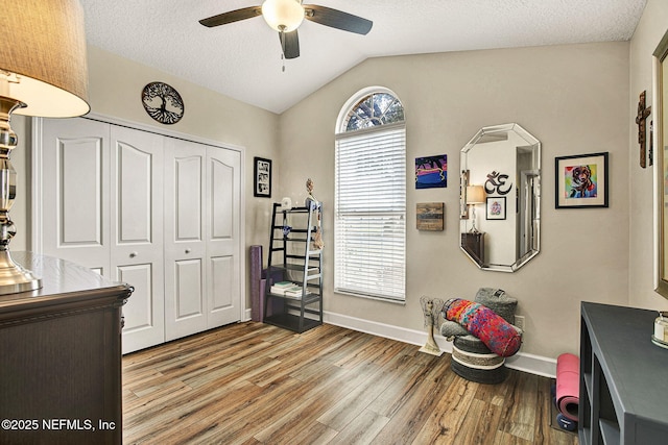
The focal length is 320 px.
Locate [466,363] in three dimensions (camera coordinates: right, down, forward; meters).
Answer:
(1.00, 1.07, 2.40)

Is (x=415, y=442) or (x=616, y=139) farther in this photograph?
(x=616, y=139)

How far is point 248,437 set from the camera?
5.74ft

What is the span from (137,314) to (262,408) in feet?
5.12

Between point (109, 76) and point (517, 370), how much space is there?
13.5 ft

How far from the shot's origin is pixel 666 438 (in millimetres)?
660

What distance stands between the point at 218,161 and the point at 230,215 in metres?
0.61

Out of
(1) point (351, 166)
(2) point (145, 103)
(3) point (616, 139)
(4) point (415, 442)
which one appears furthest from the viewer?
(1) point (351, 166)

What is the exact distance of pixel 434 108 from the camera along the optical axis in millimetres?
2953

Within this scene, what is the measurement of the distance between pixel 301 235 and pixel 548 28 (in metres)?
2.95

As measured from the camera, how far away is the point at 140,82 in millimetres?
2803

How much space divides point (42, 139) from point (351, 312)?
307cm

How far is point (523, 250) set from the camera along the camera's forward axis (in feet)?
8.34

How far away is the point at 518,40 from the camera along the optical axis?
2424mm

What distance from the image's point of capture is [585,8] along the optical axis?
1.94 m

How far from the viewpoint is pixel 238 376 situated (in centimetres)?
242

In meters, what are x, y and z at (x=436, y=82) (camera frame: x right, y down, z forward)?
(0.96, -1.30, 2.94)

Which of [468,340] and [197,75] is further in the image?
[197,75]

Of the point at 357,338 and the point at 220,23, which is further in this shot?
the point at 357,338

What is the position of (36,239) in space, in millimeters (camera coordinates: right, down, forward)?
(-2145, 120, 2271)

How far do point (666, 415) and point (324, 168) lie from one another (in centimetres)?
330

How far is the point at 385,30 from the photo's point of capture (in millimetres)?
2645

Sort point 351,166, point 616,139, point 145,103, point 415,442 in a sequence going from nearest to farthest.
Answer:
point 415,442 → point 616,139 → point 145,103 → point 351,166
